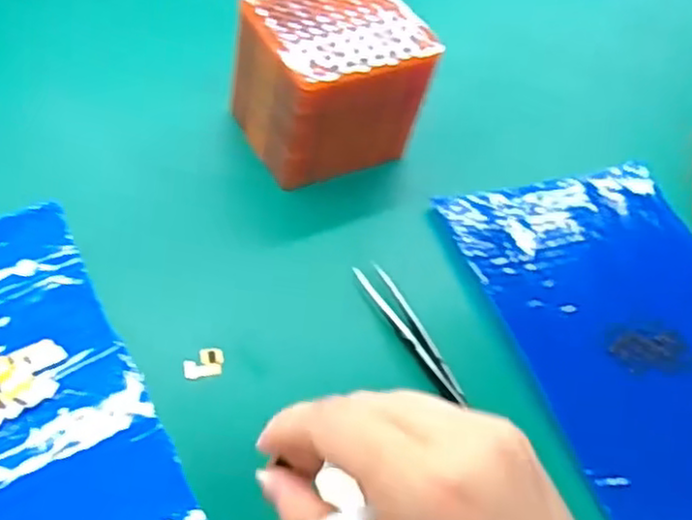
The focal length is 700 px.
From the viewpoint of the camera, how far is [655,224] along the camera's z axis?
0.462 meters

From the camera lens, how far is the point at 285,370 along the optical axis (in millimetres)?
353

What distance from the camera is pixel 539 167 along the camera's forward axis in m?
0.510

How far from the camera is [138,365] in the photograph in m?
0.340

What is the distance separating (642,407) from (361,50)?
9.17 inches

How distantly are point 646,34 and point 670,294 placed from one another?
0.263m

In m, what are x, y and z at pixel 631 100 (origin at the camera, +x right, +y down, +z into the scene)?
(0.199, -0.111, 0.562)

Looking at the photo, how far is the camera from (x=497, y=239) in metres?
0.431

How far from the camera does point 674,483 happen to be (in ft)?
1.164

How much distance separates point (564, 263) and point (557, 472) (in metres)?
0.133

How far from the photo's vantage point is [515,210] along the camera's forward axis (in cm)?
45.7

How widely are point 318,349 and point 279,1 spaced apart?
0.666 ft

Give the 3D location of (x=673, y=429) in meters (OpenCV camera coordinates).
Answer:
(0.157, 0.086, 0.374)

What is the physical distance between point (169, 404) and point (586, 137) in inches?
14.12

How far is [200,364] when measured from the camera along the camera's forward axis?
34.5 centimetres

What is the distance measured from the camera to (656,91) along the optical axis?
0.569 m

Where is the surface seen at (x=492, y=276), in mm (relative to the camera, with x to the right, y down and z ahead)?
(77, 11, 411)

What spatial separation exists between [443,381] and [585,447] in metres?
0.072
